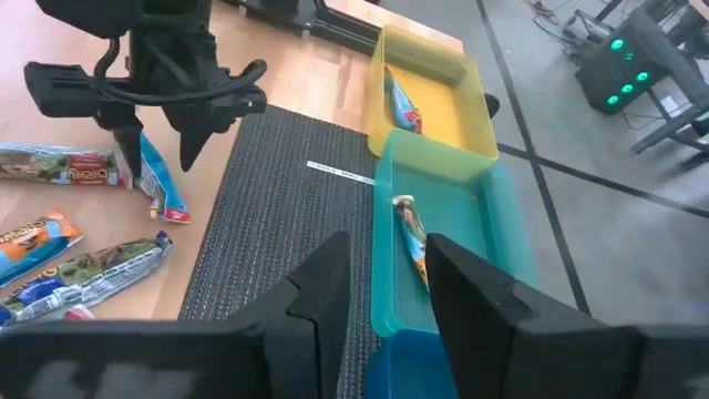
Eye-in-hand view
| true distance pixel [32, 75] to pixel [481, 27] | 337.9 cm |
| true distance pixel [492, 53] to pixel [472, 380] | 316.8 cm |
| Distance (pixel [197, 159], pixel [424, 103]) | 40.1 cm |
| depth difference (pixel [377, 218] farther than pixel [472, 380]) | 36.3 cm |
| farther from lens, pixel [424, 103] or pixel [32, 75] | Pixel [424, 103] |
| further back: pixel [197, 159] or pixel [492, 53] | Pixel [492, 53] |
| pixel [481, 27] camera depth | 303.3 cm |
